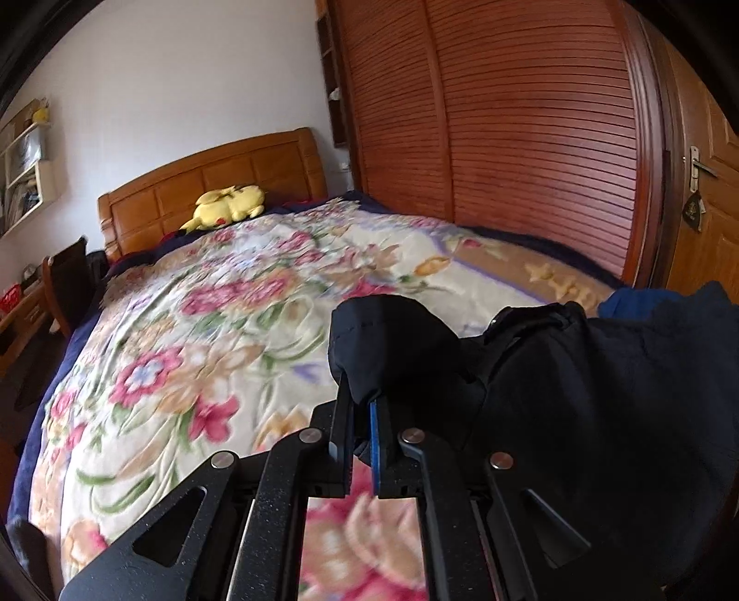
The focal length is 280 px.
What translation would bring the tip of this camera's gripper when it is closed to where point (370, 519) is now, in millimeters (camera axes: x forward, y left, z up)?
(99, -9, -171)

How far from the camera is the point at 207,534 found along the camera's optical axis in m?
0.039

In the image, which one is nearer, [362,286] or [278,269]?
[362,286]

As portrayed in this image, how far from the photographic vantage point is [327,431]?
0.271 feet

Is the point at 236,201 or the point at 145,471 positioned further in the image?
the point at 236,201

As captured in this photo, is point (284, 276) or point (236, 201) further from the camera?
point (236, 201)

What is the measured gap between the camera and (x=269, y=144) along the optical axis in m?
1.402

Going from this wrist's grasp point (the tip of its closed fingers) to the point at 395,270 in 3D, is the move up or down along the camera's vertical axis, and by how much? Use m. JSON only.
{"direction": "up", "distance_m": 0.134}

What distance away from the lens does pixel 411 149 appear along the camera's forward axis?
100.4 centimetres

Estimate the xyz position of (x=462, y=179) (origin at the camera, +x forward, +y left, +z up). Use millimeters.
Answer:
(851, -340, 449)

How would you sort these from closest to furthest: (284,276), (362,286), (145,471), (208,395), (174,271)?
1. (145,471)
2. (208,395)
3. (362,286)
4. (284,276)
5. (174,271)

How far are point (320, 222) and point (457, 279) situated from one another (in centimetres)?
77.5

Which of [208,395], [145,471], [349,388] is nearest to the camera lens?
[349,388]

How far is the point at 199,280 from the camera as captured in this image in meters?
0.866

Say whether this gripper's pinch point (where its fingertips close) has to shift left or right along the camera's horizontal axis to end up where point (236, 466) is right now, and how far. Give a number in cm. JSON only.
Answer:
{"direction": "left", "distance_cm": 3.4}

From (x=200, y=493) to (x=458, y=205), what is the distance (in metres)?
1.033

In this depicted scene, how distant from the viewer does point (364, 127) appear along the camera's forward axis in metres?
1.208

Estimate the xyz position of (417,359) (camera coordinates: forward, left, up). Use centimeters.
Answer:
(11.5, -2.3, -2.0)

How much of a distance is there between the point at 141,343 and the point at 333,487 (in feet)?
2.432

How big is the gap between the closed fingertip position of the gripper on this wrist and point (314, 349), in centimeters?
35.5

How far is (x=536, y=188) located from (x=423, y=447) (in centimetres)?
80.6

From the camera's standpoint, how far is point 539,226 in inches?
26.04

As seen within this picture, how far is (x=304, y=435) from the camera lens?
0.251ft

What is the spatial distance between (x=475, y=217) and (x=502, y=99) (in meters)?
0.419

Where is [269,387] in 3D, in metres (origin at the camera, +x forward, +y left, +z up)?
(0.409, 0.141, -0.115)

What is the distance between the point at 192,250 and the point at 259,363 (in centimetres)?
96.0

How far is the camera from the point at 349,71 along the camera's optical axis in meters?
1.078
